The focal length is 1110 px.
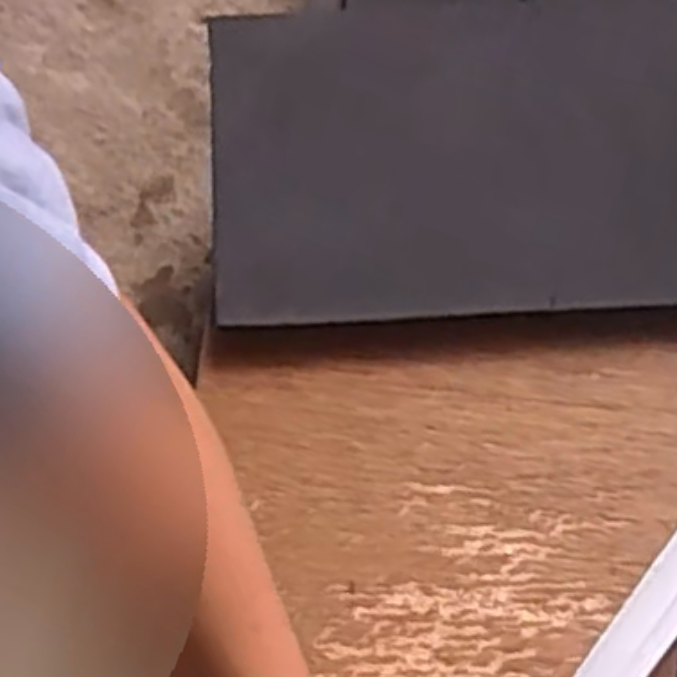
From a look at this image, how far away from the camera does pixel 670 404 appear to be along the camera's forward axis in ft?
1.602

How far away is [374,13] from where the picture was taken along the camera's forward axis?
1.818 ft

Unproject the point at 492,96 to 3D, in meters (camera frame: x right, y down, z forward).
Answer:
(0.073, -0.114, 0.535)

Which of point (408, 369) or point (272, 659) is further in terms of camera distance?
point (408, 369)

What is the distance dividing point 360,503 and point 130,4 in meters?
0.325

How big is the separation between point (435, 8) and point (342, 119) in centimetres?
8.0

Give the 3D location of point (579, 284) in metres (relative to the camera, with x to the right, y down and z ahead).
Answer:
(0.106, -0.023, 0.488)

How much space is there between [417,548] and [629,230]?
16.9 centimetres

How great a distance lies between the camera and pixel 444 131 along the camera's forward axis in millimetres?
529

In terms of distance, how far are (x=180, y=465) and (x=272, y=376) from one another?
0.179 meters

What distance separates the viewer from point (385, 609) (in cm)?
47.3

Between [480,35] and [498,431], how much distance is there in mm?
196

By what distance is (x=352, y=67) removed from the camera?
0.539 m

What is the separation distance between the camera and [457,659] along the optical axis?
0.465m

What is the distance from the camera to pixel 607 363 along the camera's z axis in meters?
0.497

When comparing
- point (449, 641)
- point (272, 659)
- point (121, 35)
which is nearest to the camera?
point (272, 659)

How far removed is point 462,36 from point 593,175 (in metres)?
0.098

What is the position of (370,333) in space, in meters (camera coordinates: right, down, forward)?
(0.015, -0.002, 0.502)

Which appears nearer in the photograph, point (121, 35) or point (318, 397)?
point (318, 397)

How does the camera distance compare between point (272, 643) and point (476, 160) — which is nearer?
point (272, 643)

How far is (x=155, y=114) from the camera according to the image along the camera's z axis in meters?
0.626

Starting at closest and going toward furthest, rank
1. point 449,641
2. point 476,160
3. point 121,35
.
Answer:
point 449,641 < point 476,160 < point 121,35

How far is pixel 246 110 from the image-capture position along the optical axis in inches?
20.75
